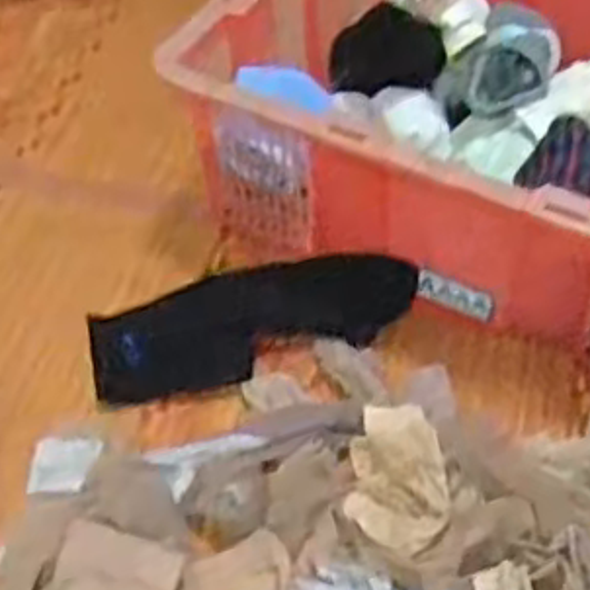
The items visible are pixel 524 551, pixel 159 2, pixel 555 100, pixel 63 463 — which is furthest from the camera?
pixel 159 2

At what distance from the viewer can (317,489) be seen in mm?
707

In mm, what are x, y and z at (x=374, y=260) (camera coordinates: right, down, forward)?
(59, -25, 832)

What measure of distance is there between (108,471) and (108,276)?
0.20 metres

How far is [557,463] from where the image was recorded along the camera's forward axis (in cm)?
71.7

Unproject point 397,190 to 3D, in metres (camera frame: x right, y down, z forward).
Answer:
(0.071, -0.071, 0.766)

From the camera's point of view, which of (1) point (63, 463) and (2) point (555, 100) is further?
(2) point (555, 100)

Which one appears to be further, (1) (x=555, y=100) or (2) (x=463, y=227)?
(1) (x=555, y=100)

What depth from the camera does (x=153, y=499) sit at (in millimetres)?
700

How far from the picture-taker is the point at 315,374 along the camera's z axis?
31.16 inches

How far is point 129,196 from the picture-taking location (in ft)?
3.00

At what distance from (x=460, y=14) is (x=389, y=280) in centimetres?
24.7

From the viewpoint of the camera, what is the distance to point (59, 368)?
2.651ft

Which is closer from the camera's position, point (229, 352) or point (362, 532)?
point (362, 532)

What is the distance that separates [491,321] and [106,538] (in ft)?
1.09

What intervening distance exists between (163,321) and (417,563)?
26.1 cm

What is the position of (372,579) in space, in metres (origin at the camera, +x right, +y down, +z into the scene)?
(0.047, 0.173, 0.661)

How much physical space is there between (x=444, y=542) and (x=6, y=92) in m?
0.59

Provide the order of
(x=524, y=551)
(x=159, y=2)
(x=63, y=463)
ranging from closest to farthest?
(x=524, y=551) → (x=63, y=463) → (x=159, y=2)

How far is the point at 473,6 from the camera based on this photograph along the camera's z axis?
93.0 cm

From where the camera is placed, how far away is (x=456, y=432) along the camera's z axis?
761 mm

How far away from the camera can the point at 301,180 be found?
2.675ft

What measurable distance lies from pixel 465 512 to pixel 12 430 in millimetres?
318
